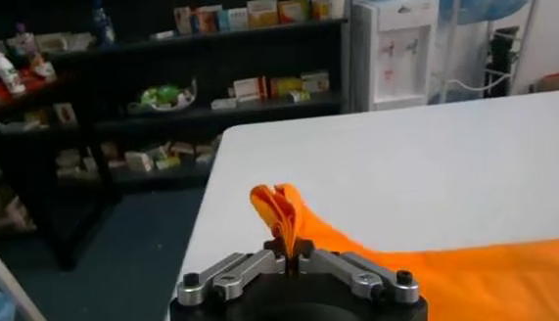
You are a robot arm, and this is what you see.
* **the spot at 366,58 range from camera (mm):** 1527
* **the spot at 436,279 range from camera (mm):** 283
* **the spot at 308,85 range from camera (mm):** 1774
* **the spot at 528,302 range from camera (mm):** 274
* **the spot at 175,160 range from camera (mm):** 1966
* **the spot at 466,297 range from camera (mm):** 274
